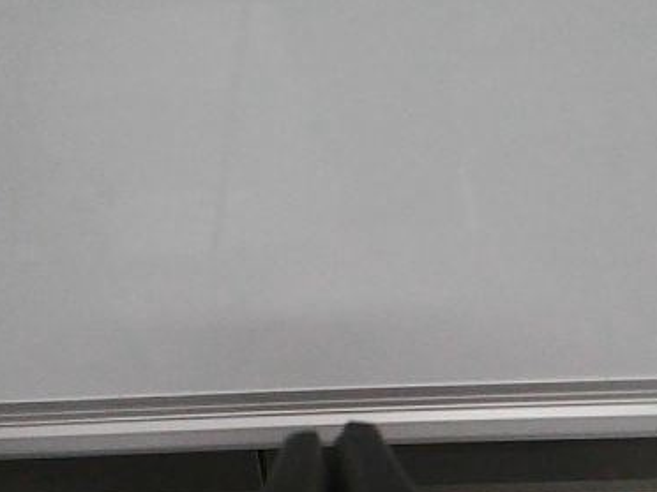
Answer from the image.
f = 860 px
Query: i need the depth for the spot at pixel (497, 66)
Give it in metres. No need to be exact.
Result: 0.23 m
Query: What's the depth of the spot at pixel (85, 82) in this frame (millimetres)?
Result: 239 mm
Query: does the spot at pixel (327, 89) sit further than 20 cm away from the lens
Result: yes
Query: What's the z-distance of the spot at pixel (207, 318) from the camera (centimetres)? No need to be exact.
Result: 27 cm
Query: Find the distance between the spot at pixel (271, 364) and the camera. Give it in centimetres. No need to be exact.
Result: 28 cm
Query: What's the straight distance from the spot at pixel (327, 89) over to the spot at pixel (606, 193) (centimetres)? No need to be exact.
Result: 9 cm
